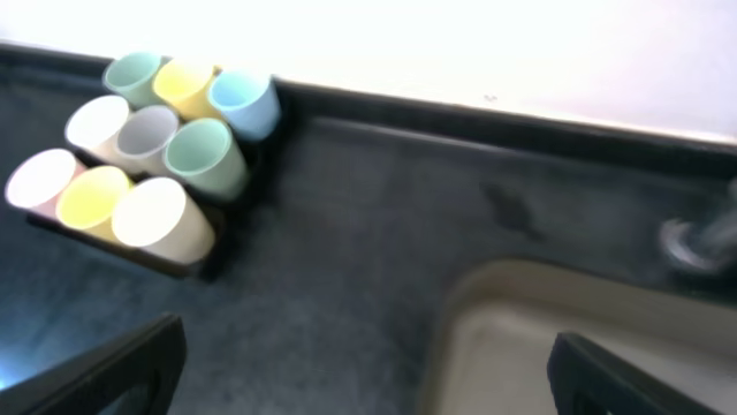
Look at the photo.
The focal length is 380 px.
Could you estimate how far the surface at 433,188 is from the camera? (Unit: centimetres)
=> Roughly 44.8 centimetres
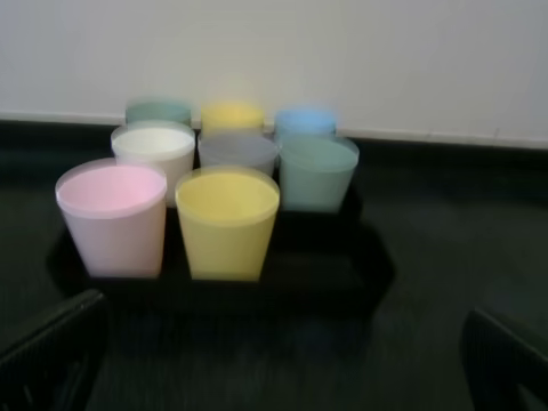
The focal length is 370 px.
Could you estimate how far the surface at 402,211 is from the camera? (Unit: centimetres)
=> Roughly 44.3 centimetres
